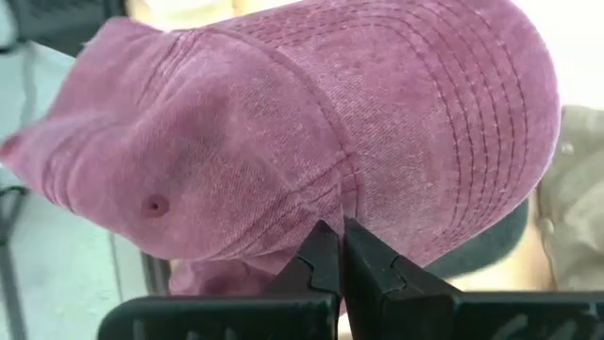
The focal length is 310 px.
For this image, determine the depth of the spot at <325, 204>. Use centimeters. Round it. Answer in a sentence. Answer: As far as I can tell, the spot at <325, 204> is 10cm from the camera.
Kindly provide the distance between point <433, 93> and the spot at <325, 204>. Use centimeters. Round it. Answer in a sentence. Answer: The actual distance between point <433, 93> and the spot at <325, 204> is close to 5cm.
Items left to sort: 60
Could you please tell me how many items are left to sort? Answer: 60 items
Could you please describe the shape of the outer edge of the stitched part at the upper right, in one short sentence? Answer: The outer edge is a smooth, rounded curve.
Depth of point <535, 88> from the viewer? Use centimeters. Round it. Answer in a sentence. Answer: From the lens, point <535, 88> is about 11cm away.
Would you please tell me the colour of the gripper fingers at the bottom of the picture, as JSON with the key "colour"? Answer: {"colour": "black"}
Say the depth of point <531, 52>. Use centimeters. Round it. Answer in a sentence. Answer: The z-distance from the camera to point <531, 52> is 11cm.
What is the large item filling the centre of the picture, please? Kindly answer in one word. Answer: Cap
